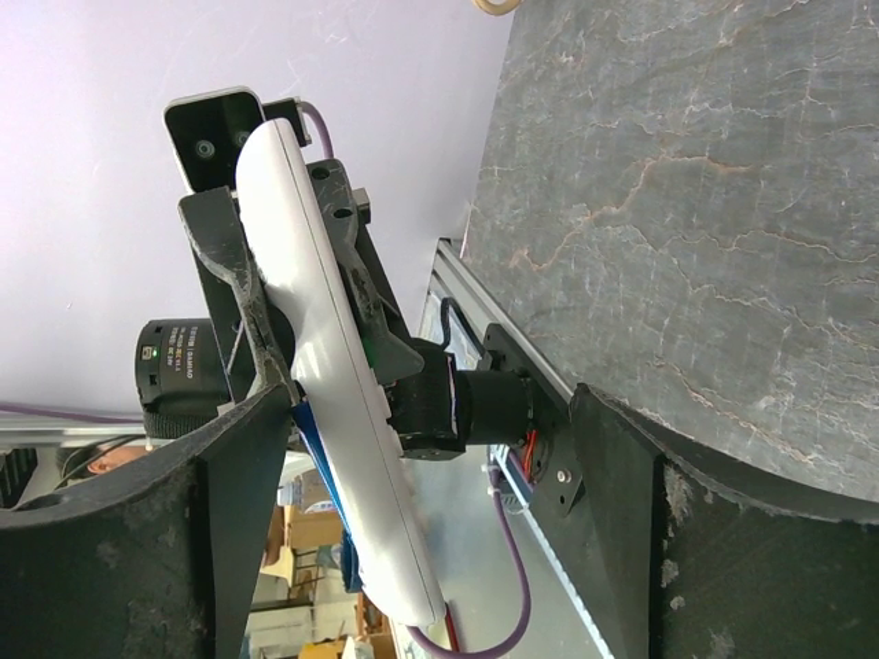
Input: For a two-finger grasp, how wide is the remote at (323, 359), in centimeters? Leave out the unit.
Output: 1.9
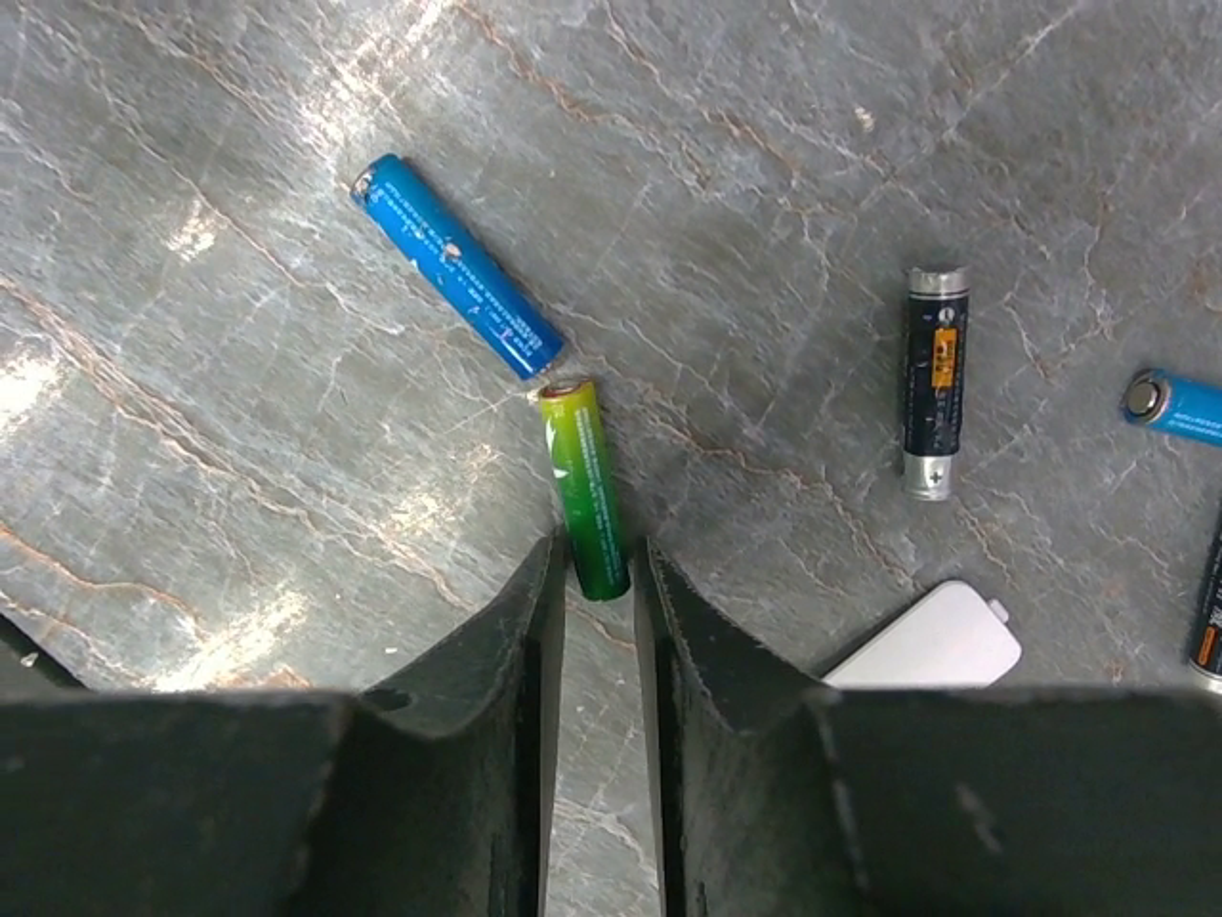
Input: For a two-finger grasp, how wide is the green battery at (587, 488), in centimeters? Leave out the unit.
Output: 1.1
